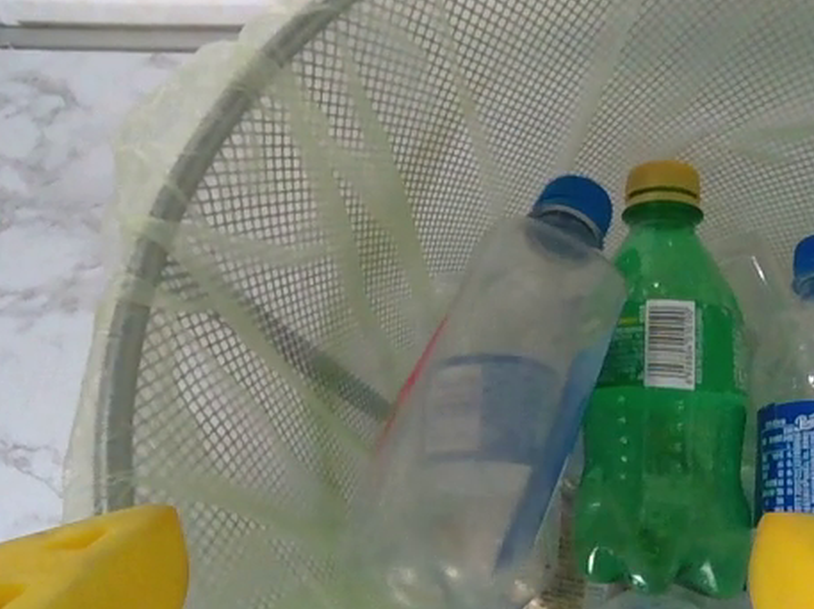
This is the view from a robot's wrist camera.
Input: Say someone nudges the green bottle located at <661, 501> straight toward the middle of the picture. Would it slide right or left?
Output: Left
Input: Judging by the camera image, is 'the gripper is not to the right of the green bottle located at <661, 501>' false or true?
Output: True
